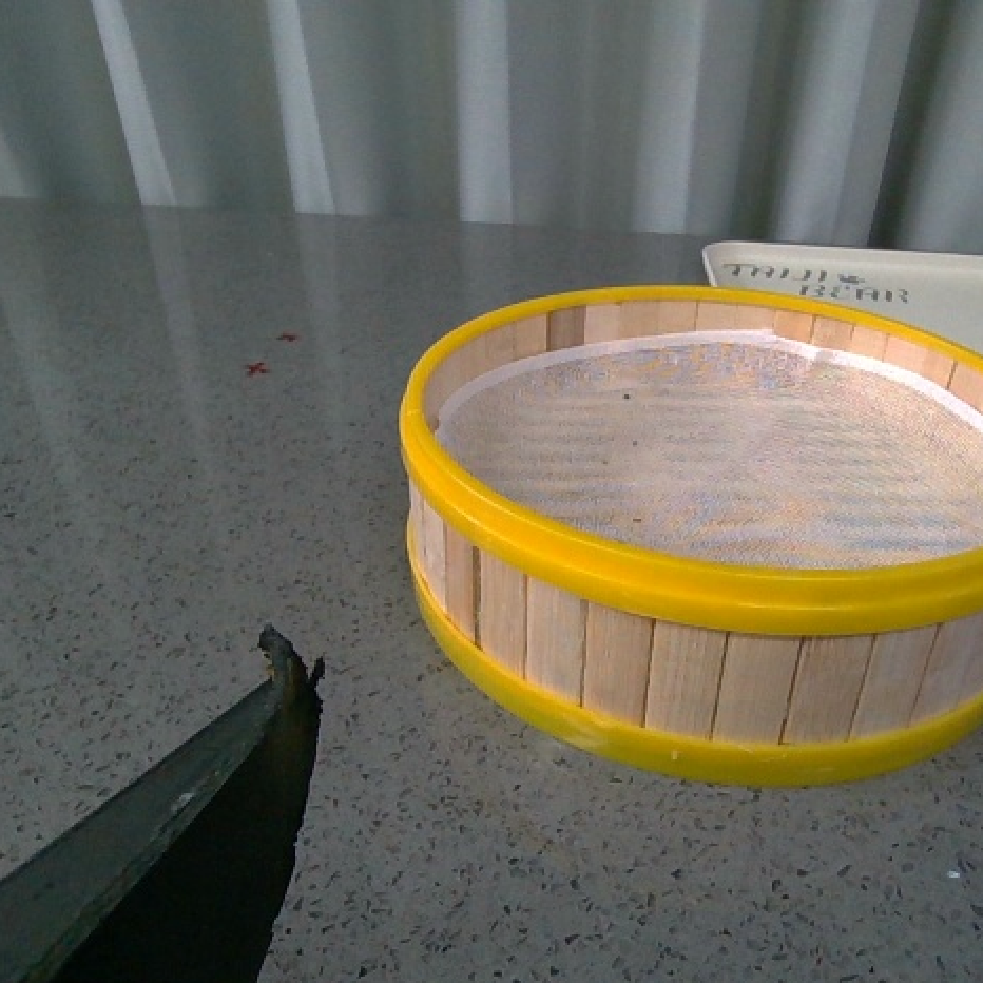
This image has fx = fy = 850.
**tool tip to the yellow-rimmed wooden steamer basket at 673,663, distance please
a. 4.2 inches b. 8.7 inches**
a

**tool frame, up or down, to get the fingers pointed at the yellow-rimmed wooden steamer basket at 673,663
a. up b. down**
b

